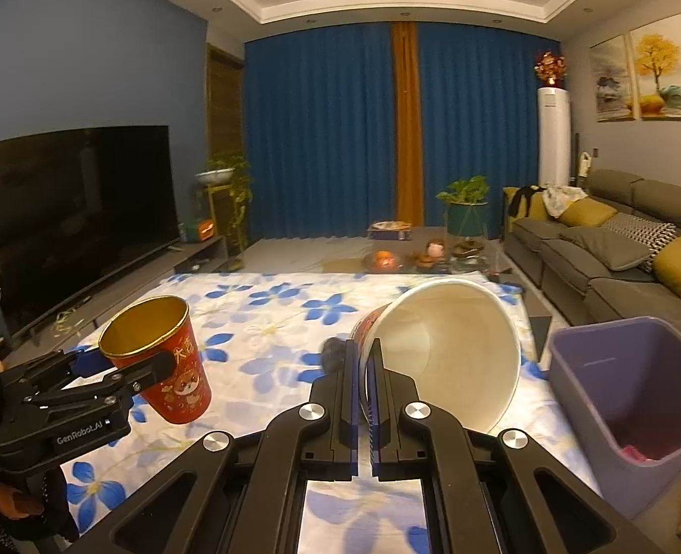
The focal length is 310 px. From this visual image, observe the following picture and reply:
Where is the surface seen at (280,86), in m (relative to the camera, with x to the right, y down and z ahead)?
(-0.696, -2.109, 2.968)

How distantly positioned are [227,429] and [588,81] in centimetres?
363.5

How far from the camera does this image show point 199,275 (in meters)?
0.739

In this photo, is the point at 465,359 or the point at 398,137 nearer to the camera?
the point at 465,359

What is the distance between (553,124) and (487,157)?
82.5 cm

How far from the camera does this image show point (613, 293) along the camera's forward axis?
3.244ft

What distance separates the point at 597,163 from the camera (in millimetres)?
2099

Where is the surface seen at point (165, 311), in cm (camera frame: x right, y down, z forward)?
(-13.5, 2.7, 21.4)

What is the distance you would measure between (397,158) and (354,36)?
4.907 feet

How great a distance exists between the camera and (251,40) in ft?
9.175

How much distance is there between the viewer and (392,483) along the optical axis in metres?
0.225

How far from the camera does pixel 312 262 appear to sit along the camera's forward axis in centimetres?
271.1

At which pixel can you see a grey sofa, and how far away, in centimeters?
[620,300], 93.0 centimeters

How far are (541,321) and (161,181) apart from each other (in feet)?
7.287

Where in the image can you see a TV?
(71, 197)

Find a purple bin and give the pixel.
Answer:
[641, 389]

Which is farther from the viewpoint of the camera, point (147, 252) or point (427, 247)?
point (147, 252)

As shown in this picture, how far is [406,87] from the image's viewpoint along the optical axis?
8.999 ft

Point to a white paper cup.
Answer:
(444, 349)

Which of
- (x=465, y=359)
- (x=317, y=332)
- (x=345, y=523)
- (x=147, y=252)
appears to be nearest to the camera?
(x=465, y=359)

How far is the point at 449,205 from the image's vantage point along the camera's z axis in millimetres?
1317
